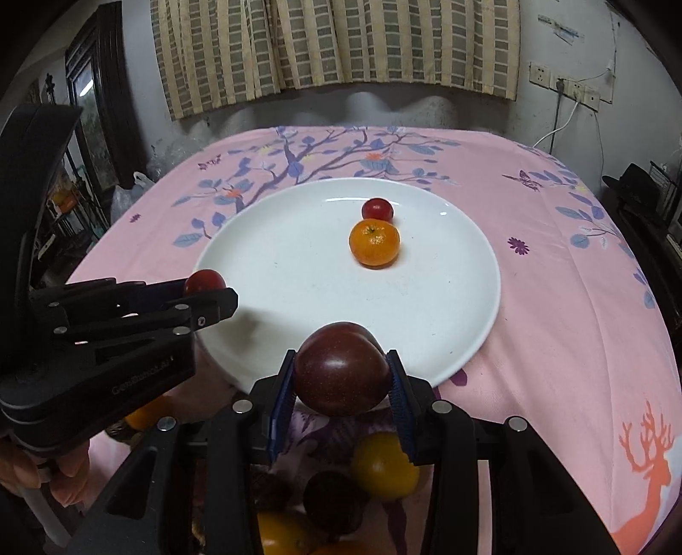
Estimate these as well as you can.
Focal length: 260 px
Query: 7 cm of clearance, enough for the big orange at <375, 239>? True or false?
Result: True.
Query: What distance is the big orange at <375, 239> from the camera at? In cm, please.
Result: ~21.0 cm.
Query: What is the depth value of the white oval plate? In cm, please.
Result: ~23.3 cm.
